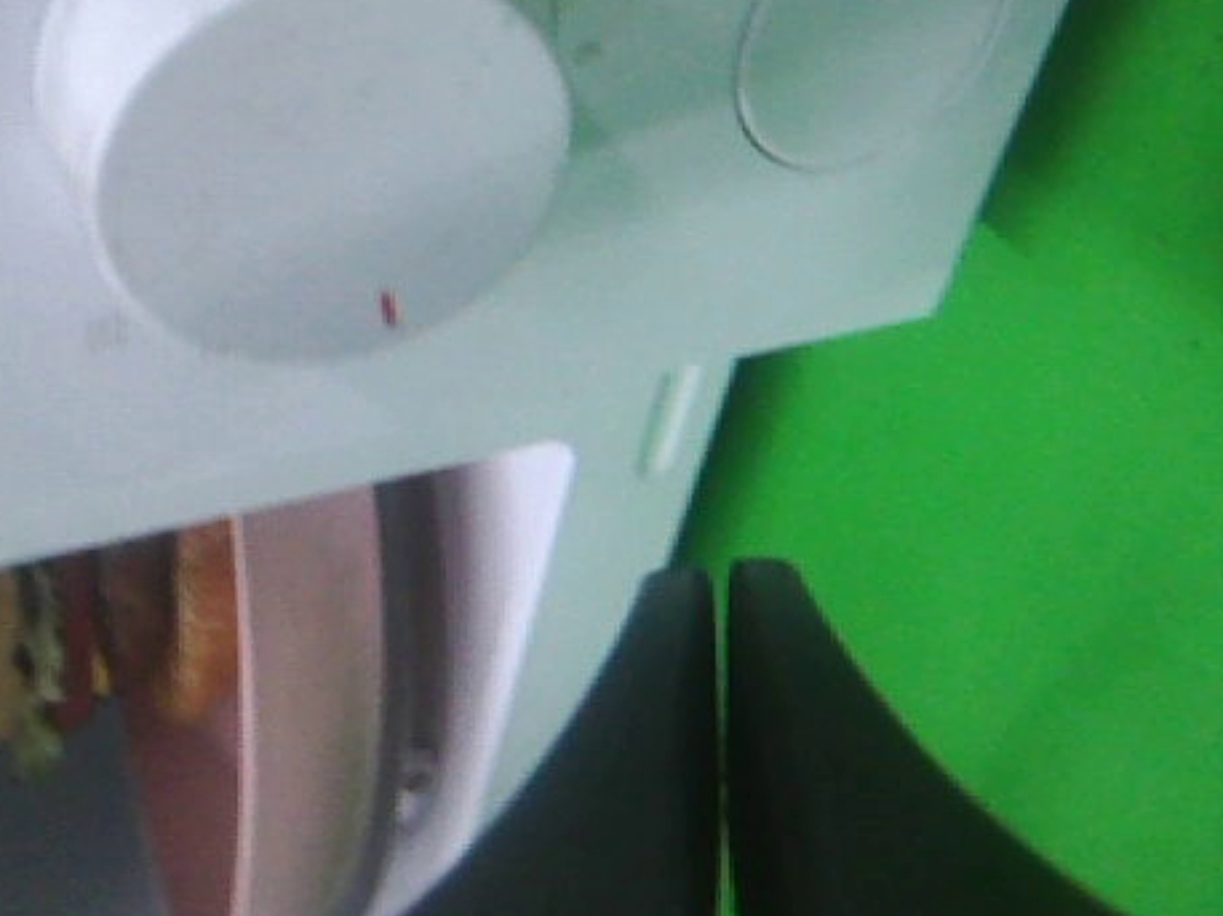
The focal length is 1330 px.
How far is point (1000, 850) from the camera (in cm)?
7.4
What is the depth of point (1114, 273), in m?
0.18
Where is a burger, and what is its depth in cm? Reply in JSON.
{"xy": [6, 658], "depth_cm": 29.8}
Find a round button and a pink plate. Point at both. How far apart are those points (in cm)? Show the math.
Round button: pixel (303, 118), depth ≈ 9.2 cm
Pink plate: pixel (255, 794), depth ≈ 24.7 cm
Difference in the image plane ≈ 11.4 cm
Depth difference = 24.7 − 9.2 = 15.5 cm
Straight-line distance = √(difference in the image plane² + depth difference²) = √(11.4² + 15.5²) = 19.2 cm
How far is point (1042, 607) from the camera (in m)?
0.20
